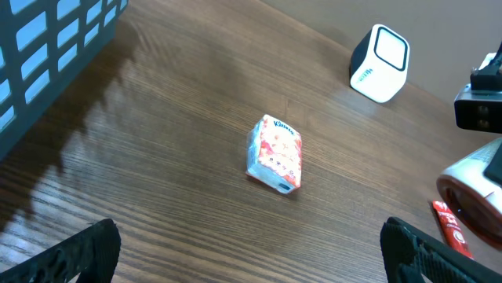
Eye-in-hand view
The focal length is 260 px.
**Question:** Determine if the red stick sachet at x=452, y=231 is positioned left of the end effector.
**Answer:** no

**Question:** How far vertically does the red stick sachet at x=452, y=231 sit from the gripper's forward line, in the gripper's own frame?
**Answer:** Approximately 18.4 cm down.

**Question:** Estimate how far from the lens the red stick sachet at x=452, y=231 is.
**Answer:** 33.8 cm from the camera.

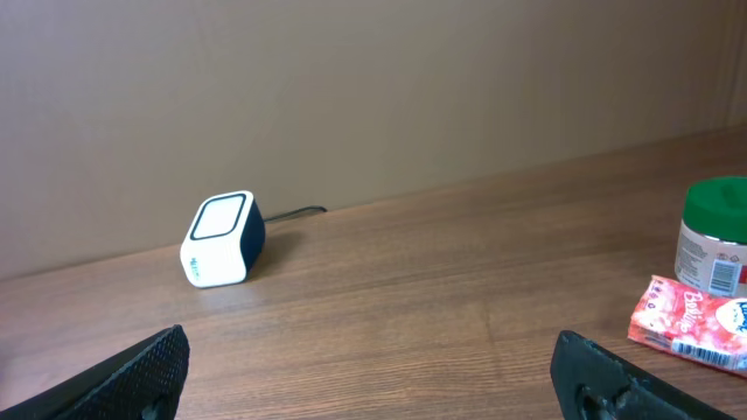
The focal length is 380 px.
**Question:** Determine if the jar at x=712, y=246 is positioned left of the end effector.
**Answer:** no

**Question:** Estimate how far from the lens the jar at x=712, y=246 is.
**Answer:** 27.8 cm from the camera.

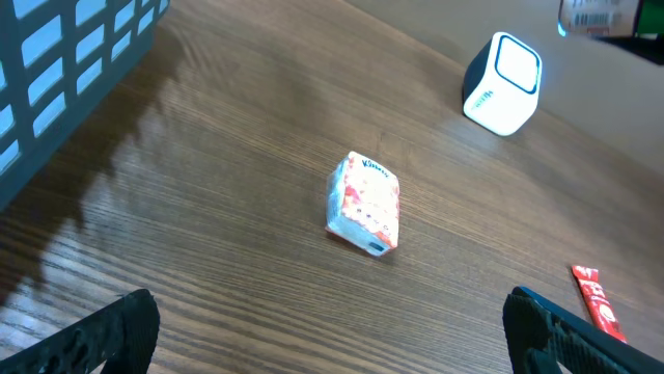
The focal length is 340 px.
**Question:** Determine if the red stick sachet at x=586, y=274 is positioned left of the end effector.
**Answer:** no

**Question:** Estimate how far from the lens the red stick sachet at x=586, y=274 is.
**Answer:** 36.7 cm from the camera.

